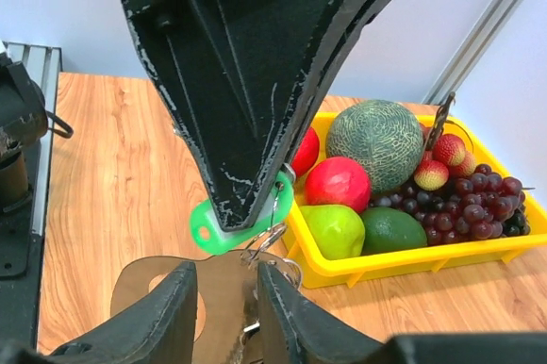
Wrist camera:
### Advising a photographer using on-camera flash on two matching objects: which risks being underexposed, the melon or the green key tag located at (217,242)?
the melon

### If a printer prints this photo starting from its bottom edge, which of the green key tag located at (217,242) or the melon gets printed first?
the green key tag

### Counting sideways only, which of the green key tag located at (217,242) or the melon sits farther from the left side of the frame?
the melon

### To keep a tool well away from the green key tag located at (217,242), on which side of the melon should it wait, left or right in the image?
right

